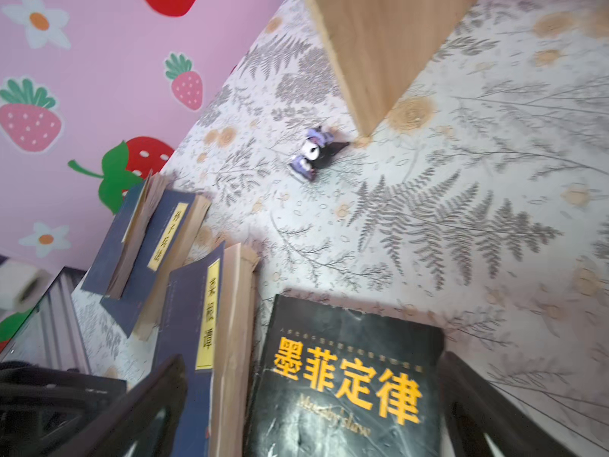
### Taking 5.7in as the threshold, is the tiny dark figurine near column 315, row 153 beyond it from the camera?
Yes.

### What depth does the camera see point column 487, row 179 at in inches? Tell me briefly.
About 8.2in.

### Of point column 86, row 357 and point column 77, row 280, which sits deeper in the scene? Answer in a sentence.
Point column 77, row 280, it's more distant.

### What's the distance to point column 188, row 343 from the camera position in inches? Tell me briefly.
Close to 10.5in.

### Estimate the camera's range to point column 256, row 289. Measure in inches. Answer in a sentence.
The camera is 11.1in from point column 256, row 289.

